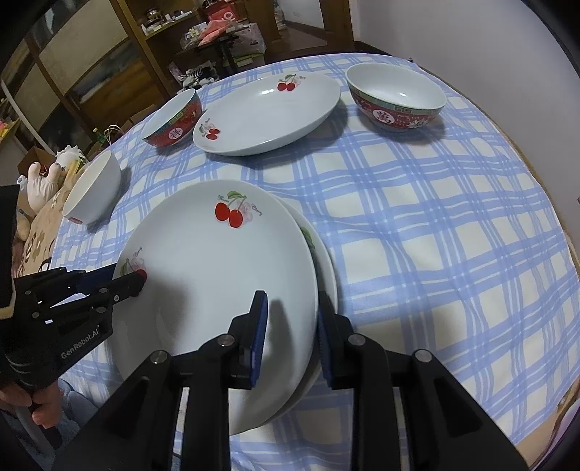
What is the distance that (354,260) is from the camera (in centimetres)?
14.4

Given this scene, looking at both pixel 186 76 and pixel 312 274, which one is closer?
pixel 312 274

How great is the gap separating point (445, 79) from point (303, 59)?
0.990ft

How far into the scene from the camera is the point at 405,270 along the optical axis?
5.32 inches

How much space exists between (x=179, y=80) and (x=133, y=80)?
0.331 metres

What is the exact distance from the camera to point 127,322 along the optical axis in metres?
0.144

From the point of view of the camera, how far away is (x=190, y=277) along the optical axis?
0.550 feet

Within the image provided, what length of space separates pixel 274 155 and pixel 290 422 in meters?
0.234

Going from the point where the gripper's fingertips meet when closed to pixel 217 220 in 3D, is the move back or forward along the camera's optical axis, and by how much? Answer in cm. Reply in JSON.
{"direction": "forward", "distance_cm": 3.9}

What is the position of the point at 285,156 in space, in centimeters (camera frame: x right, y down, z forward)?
(-0.4, -8.5, 21.5)

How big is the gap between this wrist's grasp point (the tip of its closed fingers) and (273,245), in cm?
3.8

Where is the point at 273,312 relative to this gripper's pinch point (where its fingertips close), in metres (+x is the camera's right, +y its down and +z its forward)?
(-0.011, 0.008, 0.004)

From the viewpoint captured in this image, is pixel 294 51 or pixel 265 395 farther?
pixel 294 51

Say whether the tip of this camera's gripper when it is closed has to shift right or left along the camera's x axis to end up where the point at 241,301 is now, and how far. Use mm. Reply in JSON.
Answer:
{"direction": "left", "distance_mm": 34}

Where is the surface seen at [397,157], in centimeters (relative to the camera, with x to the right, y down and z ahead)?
(10.3, -7.9, 18.6)

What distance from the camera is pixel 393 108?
0.523ft

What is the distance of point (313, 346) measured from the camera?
102 millimetres

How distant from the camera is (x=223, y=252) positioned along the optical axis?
16.6 centimetres

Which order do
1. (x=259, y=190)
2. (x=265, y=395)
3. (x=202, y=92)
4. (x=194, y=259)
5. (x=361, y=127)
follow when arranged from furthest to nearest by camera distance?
1. (x=202, y=92)
2. (x=361, y=127)
3. (x=194, y=259)
4. (x=259, y=190)
5. (x=265, y=395)

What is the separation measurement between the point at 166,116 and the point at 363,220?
0.350 meters

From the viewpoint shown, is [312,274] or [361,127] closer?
[312,274]

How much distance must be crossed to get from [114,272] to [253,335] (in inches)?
6.37

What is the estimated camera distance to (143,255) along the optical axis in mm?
168

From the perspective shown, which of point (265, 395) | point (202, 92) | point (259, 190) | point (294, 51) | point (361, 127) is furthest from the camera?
point (294, 51)

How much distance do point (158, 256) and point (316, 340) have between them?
15.0 cm

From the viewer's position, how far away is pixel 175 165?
0.260 meters

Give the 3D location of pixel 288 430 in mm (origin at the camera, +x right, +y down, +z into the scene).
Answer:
(-1, 128, 110)
